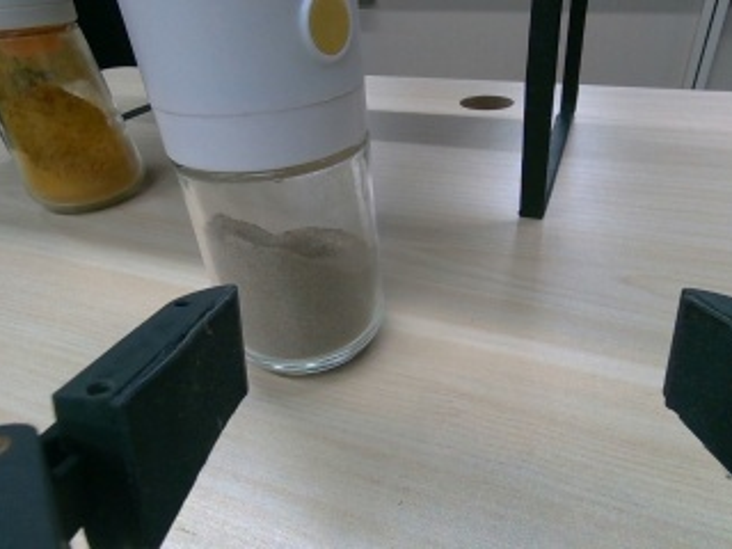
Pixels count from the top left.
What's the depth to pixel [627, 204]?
around 0.346m
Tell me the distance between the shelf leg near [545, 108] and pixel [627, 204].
around 0.109m
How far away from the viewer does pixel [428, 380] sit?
around 0.221m
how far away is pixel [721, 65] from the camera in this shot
around 1.157m
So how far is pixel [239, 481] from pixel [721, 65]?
around 1.469m
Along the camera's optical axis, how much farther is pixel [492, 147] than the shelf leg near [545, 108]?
around 0.164m
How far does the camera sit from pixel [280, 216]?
around 0.184m
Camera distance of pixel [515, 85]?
around 0.639m
